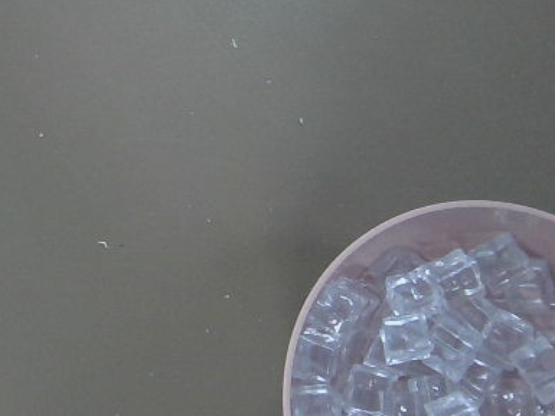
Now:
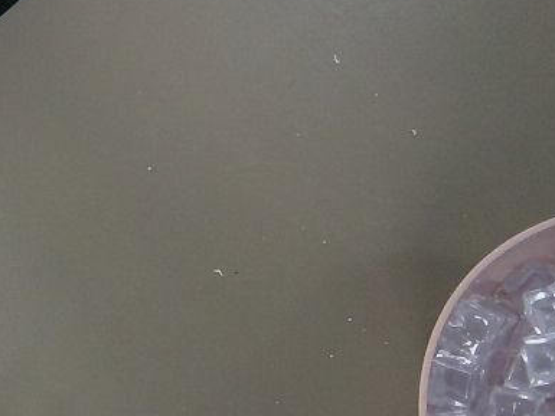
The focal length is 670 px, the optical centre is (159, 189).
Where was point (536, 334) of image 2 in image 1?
[395, 316]
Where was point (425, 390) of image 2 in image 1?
[291, 365]
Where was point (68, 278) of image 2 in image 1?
out of view
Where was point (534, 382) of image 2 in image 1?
[389, 360]
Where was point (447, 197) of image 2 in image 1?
[326, 185]
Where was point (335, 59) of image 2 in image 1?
[232, 43]
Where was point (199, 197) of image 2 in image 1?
[90, 168]
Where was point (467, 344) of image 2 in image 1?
[333, 323]
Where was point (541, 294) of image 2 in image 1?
[402, 279]
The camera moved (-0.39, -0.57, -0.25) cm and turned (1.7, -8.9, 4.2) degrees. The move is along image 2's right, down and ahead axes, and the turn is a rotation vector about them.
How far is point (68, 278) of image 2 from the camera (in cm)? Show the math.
In image 1: out of view, so can't triangulate
Estimated depth ≈ 45.4 cm
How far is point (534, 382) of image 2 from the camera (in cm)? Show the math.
In image 1: (389, 360)
Lens distortion: small
Corrected for the turn = (389, 360) rotated by (-1.7, 8.9, -4.2) degrees = (529, 372)
Parallax in y = 372 - 382 = -10 px
Pixels from centre = 372 - 189 = 183 px
Depth = (focal length * move down - pixels from centre * move ahead) / parallax = (670 * (-0.57) - 183 * (-0.25)) / (-10) = (-381.9 - (-45.75)) / (-10) = -336.15 / (-10) = 33.6 cm
